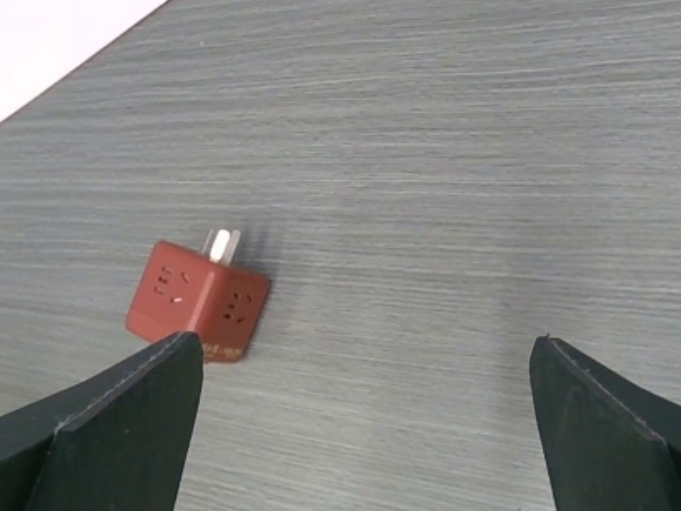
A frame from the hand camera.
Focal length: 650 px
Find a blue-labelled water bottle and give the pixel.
not found
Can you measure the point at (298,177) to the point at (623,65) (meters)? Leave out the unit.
0.202
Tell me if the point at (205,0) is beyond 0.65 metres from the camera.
no
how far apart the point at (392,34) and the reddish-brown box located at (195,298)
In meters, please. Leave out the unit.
0.203
